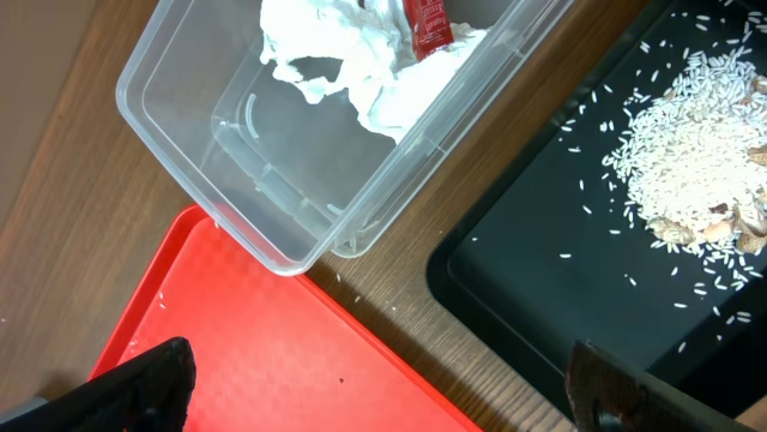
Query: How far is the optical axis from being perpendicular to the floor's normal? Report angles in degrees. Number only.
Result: 72
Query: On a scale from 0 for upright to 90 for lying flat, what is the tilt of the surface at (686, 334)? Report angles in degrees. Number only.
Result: 89
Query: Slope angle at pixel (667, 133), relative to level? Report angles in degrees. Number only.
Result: 3
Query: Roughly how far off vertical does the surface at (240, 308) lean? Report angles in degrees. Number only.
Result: 89
